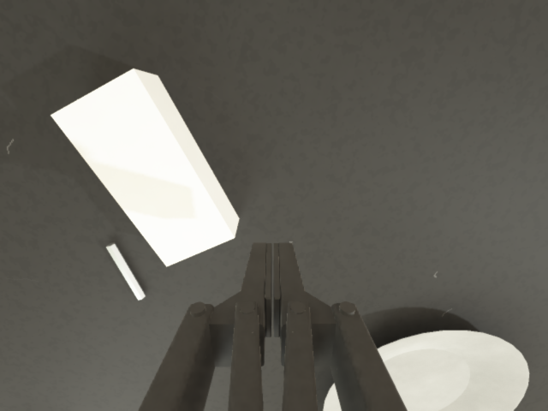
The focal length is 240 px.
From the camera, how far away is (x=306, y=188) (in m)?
0.17

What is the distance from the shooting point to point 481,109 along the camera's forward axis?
15.4 centimetres

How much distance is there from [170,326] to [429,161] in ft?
0.81

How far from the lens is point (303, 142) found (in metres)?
0.16

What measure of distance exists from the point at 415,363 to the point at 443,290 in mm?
88

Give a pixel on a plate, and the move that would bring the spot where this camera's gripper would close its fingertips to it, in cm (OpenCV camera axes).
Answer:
(453, 372), offset (18.4, 14.5, 12.9)

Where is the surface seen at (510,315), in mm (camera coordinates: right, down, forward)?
(220, 102, 224)

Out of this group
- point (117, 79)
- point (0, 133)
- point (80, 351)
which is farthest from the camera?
point (80, 351)

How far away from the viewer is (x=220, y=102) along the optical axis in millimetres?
148

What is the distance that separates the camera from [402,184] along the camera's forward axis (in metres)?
0.17

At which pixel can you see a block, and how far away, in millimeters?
[151, 164], 133 millimeters

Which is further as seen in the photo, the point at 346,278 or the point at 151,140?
the point at 346,278

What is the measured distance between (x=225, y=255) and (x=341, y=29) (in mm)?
167

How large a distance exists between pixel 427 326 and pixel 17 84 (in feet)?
1.17

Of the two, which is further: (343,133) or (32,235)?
(32,235)

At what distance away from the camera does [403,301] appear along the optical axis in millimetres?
214

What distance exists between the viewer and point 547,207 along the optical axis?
0.18m

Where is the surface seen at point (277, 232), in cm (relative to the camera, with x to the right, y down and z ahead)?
(0.3, 2.1, 18.4)

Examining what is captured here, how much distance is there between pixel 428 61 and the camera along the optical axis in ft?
0.47
